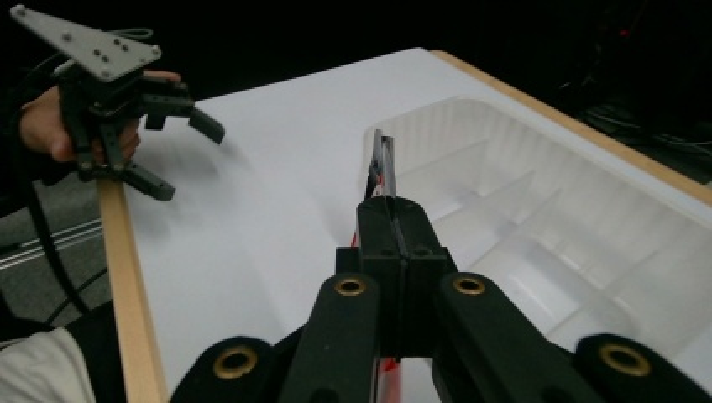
(1) What's the distance from my viewpoint to the point at (442,141)? Tell me briefly.
Solution: 357 mm from the camera.
(2) Does the point at (595,180) or the point at (212,262) sit farther from the camera? Answer in a sentence.
Solution: The point at (212,262), it's more distant.
(3) Could you estimate how far the point at (482,78) is from the camera? Tell me briefly.
Solution: Somewhere near 605 mm.
(4) Can you tell how far the point at (104,234) is from the camera? Answer in a sentence.
Solution: That's 363 mm.
(5) Which sits further from the lens, the point at (289,123) or the point at (225,212)? Answer in a sentence.
Solution: The more distant is the point at (289,123).
